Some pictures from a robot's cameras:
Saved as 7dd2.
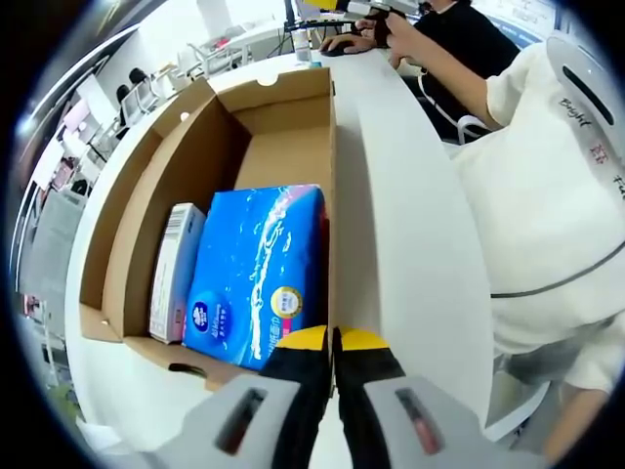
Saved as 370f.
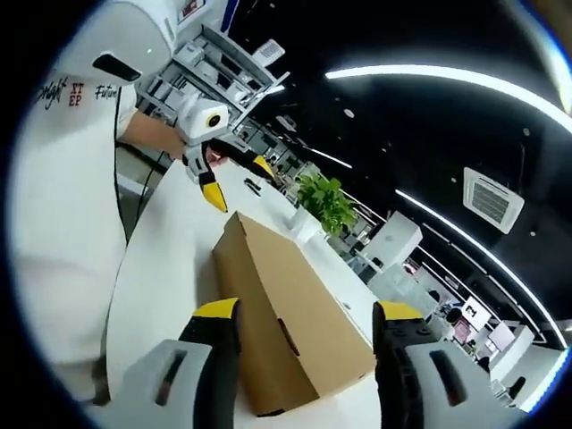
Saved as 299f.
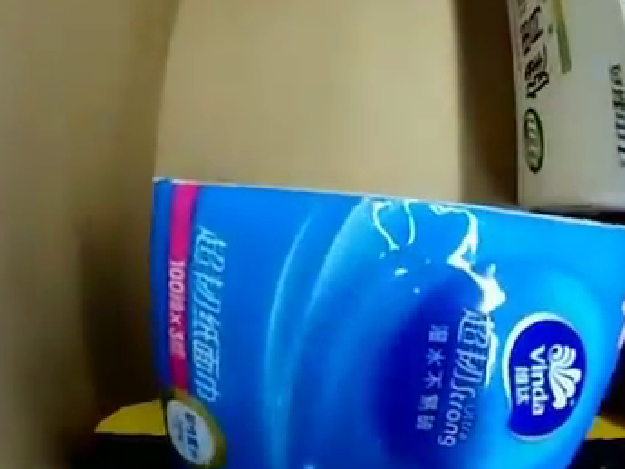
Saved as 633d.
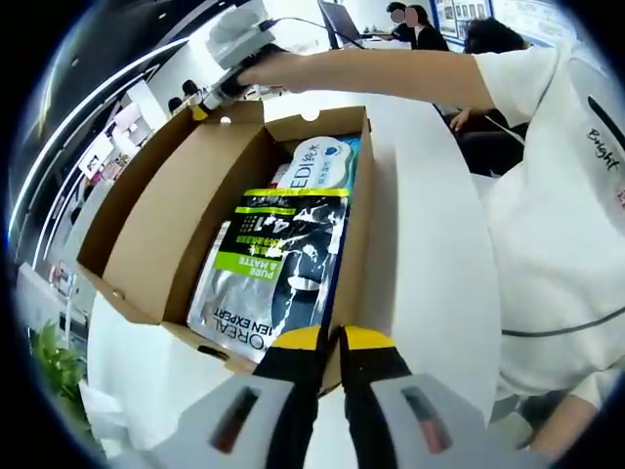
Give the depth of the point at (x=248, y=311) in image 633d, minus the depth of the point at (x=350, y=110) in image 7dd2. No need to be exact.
-134mm
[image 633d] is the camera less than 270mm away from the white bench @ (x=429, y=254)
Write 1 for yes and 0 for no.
1
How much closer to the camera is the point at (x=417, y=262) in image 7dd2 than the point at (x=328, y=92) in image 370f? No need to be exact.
2723mm
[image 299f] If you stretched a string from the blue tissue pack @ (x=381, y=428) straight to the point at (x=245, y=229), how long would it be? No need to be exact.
39mm
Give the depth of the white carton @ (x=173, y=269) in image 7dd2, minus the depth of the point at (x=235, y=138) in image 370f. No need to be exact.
-165mm
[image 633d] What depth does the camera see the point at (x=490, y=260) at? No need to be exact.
171mm
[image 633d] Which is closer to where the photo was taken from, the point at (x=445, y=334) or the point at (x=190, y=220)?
the point at (x=445, y=334)
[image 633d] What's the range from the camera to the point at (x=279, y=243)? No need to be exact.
173mm
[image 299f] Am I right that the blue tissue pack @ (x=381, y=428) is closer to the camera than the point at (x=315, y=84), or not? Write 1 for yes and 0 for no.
1
